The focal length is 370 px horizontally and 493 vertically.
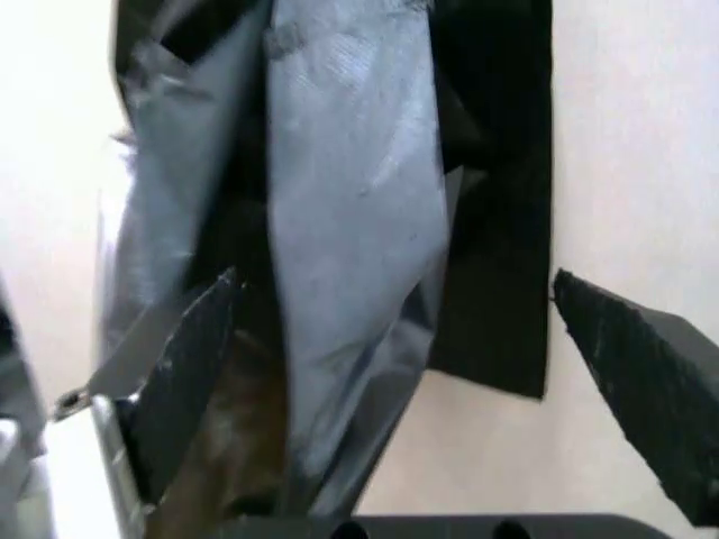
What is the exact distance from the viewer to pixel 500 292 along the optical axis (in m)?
0.280

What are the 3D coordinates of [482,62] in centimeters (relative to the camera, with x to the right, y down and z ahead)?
(8.4, -10.3, 23.9)

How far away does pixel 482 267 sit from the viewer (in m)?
0.280

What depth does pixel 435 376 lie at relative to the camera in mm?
359

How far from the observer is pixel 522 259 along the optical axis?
0.873 ft

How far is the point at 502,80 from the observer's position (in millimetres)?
240

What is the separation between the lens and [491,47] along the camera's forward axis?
0.235 meters

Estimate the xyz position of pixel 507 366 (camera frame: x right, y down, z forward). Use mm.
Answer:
(127, 59, 303)

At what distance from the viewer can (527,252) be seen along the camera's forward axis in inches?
10.34

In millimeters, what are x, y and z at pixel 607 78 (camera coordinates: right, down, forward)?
(182, -105, 260)

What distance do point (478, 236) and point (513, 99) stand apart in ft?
0.247

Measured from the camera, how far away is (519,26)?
0.751 ft

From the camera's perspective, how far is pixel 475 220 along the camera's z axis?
0.896ft
